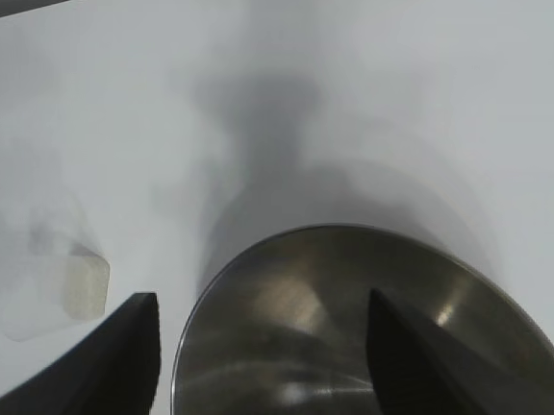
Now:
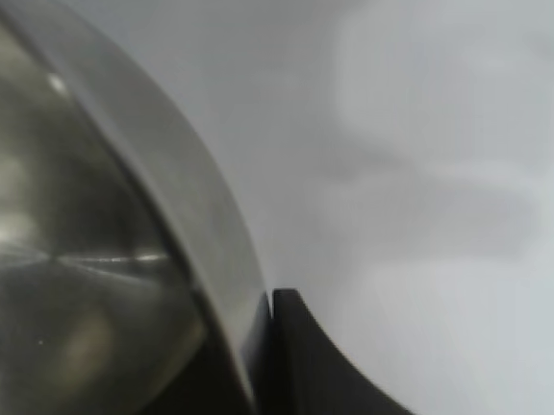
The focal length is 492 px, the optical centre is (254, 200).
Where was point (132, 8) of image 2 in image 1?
[214, 219]
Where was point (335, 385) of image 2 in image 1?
on the gripper
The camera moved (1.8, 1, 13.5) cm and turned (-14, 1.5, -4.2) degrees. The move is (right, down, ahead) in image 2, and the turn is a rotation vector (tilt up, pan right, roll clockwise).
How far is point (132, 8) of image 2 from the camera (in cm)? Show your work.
Match in image 1: (214, 219)
Lens distortion: small
Corrected for the turn = (214, 219) rotated by (14, -1.5, 4.2) degrees = (203, 94)
Disparity in y = 94 - 8 = 86 px
Pixels from centre = 94 - 200 = -106 px
Depth = (focal length × move down - pixels from centre × move ahead) / disparity = (492 × 1 - (-106) × 13.5) / 86 = (492 - (-1431)) / 86 = 1923 / 86 = 22.4 cm
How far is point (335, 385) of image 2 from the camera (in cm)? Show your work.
Match in image 1: it moves with the camera, so can't triangulate
Depth ≈ 7.7 cm
